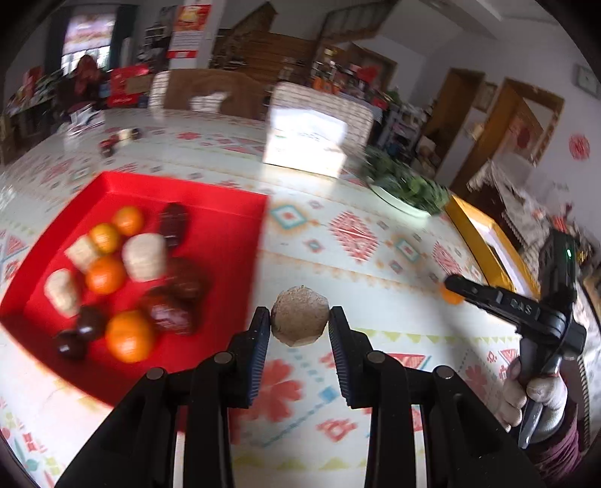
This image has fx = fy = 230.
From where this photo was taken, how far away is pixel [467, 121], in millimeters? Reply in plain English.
Depth: 2065 mm.

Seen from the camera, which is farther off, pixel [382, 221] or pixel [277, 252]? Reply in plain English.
Pixel [382, 221] is further.

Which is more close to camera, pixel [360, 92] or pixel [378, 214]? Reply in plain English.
Pixel [378, 214] is nearer the lens.

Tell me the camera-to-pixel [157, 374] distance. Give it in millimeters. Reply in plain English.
The depth is 60 mm.

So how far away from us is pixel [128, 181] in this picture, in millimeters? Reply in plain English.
That's 221 mm.

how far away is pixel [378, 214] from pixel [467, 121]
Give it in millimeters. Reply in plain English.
3159 mm

